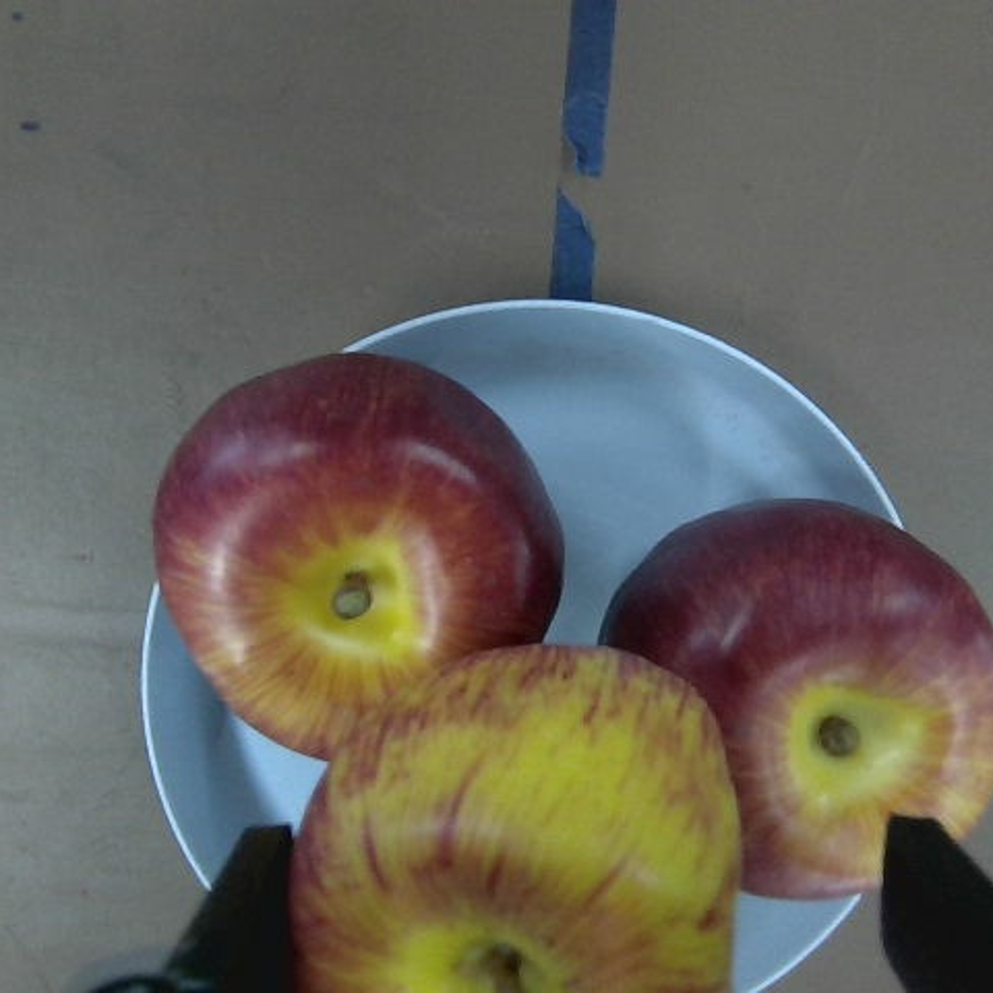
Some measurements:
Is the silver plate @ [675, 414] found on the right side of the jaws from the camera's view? Yes.
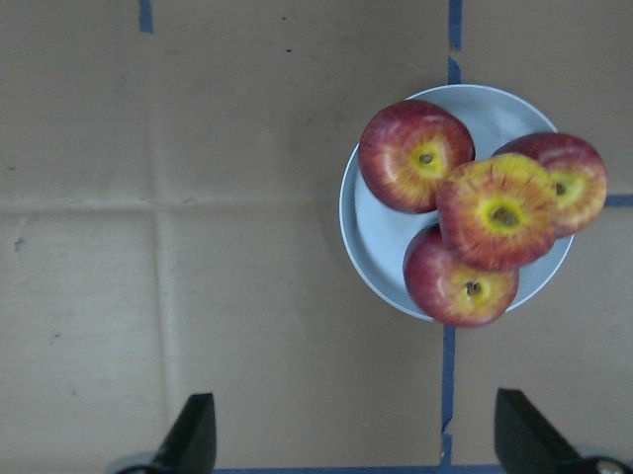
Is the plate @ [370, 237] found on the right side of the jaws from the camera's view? Yes.
